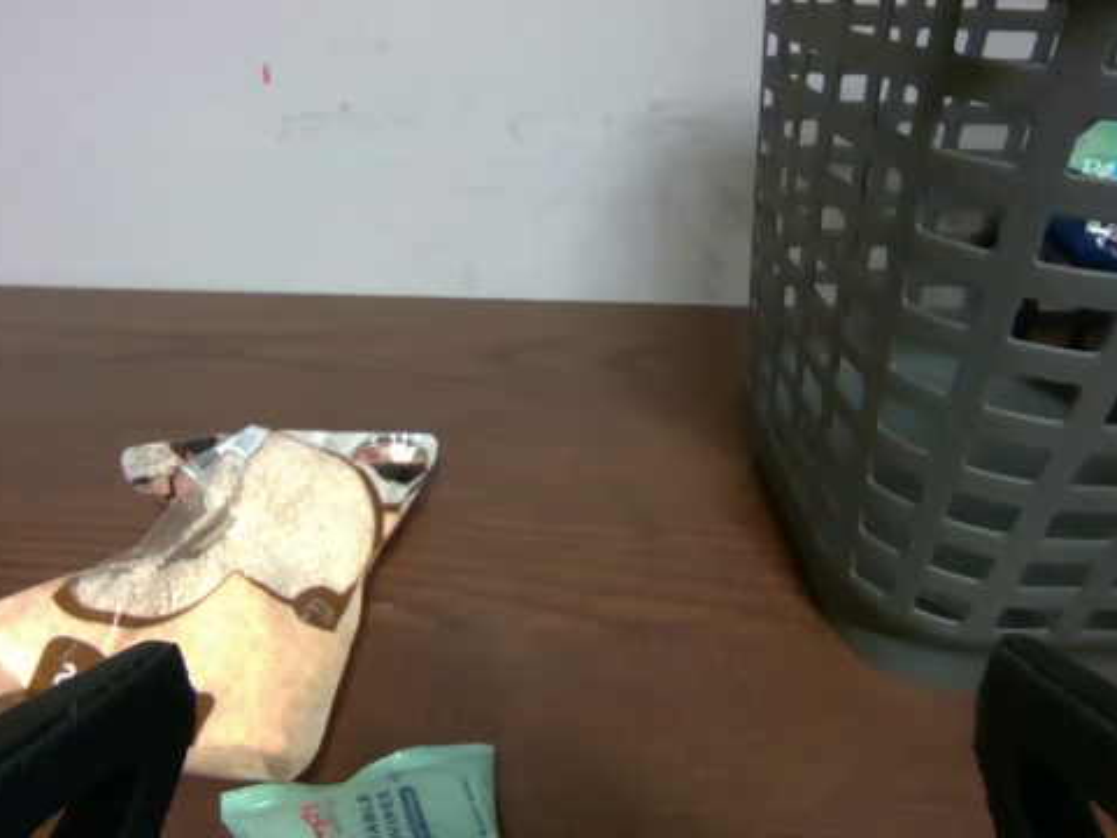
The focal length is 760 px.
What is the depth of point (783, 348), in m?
0.351
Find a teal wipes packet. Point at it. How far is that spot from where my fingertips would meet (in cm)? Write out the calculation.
Where the fingertips would meet: at (540, 688), depth ~ 9.5 cm
Teal wipes packet: at (420, 794), depth ~ 22.6 cm
Forward = object depth - fingertip depth = 22.6 - 9.5 = 13.1 cm
Right of the fingertips ~ -3.7 cm
Down from the fingertips ~ 7.8 cm
Straight-line distance = sqrt(forward**2 + right**2 + down**2) = sqrt(13.1**2 + (-3.7)**2 + 7.8**2) = 15.7 cm
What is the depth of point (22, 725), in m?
0.072
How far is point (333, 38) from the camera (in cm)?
51.3
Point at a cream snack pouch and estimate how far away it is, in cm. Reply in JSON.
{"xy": [233, 583], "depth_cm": 31.0}
